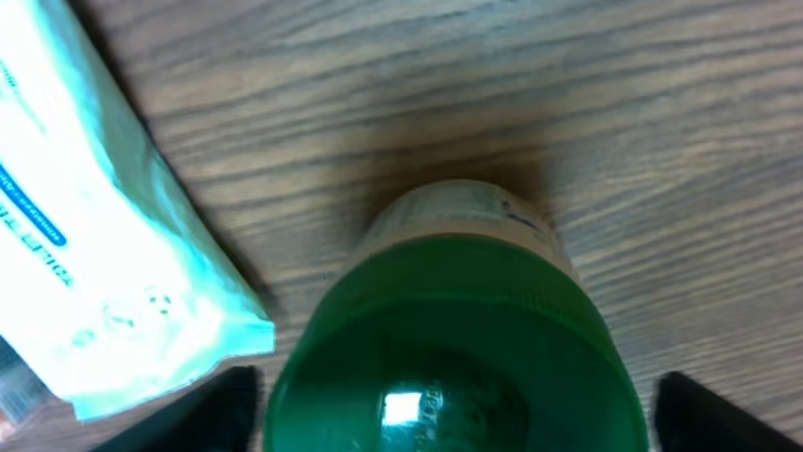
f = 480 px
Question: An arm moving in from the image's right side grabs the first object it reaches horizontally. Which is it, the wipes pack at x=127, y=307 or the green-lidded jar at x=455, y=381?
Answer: the green-lidded jar

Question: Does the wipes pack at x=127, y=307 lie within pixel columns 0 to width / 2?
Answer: yes

